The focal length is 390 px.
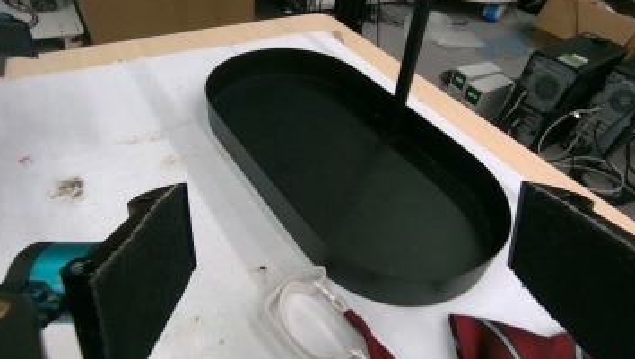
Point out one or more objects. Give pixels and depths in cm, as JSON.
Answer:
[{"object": "board", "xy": [69, 187], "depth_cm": 28.2}, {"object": "white elastic loop strap", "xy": [307, 318], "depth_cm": 22.8}]

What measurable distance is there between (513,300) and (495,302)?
0.042 ft

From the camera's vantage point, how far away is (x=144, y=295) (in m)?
0.072

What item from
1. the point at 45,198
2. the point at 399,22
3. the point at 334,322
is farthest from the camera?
the point at 399,22

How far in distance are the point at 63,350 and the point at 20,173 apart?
0.516 feet

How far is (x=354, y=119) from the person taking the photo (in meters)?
0.382

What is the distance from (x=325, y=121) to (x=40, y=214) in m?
0.242

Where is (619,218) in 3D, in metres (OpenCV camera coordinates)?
(0.266, 0.034, 0.345)

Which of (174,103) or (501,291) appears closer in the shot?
(501,291)

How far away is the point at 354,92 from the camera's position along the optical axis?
40.4 centimetres

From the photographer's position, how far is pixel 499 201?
0.282 meters

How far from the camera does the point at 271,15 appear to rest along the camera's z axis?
211.0 cm

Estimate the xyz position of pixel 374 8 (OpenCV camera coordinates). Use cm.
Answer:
(34.9, -106.0, 243.7)

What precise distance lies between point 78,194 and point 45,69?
0.229 meters

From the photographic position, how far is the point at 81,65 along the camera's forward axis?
43.6 cm

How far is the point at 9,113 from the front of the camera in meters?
0.336

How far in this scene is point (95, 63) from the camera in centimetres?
44.3

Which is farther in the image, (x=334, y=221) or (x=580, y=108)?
(x=580, y=108)
